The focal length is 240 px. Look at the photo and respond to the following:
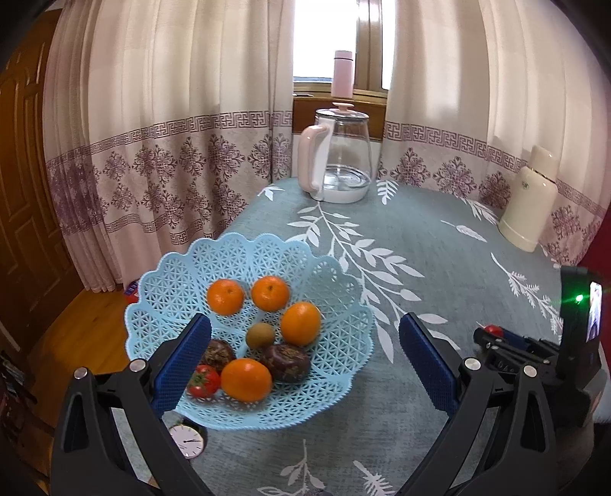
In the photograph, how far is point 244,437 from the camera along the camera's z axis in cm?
14.0

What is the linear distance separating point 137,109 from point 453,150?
110.2 cm

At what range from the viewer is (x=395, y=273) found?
31.1 centimetres

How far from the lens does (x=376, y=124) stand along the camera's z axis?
22.94 inches

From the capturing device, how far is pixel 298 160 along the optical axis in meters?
0.41

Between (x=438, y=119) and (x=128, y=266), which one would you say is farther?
(x=128, y=266)

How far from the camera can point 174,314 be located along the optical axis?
0.21 m

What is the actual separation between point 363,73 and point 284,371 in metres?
0.85

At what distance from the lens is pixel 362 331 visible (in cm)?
18.8

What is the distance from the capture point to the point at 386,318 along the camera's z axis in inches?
9.78

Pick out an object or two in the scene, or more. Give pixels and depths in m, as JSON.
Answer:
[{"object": "small brown kiwi", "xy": [260, 335], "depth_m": 0.195}, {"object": "basket", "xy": [328, 405], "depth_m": 0.123}]

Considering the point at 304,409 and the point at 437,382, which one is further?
the point at 304,409

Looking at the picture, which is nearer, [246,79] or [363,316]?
[363,316]

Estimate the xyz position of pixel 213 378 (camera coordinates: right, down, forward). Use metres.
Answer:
(-0.064, 0.092, 0.142)

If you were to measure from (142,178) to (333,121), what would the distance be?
79.6cm

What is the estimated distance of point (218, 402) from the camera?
143mm

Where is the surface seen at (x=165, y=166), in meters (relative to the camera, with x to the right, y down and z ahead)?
(-0.452, -0.275, 0.644)

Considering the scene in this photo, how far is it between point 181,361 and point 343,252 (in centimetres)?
29.1
